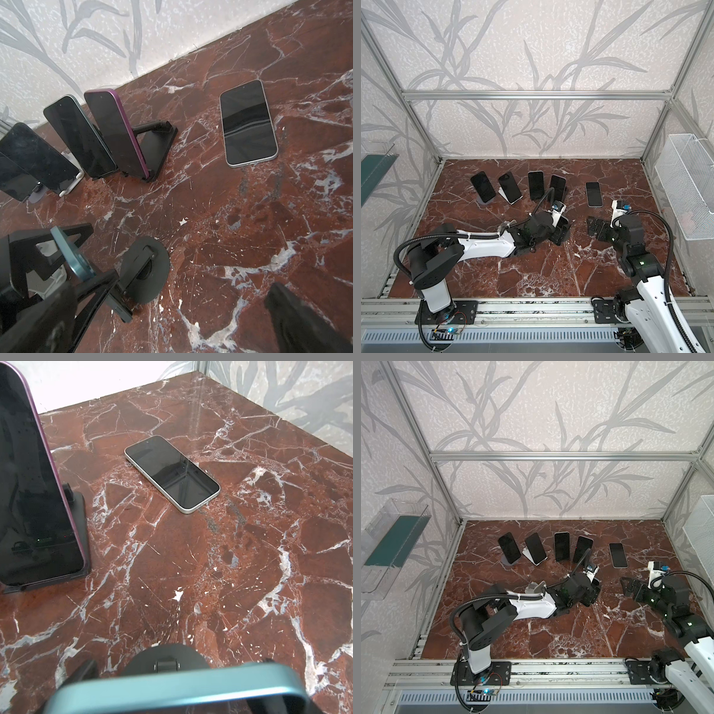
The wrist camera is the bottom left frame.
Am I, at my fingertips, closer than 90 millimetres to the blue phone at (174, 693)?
yes
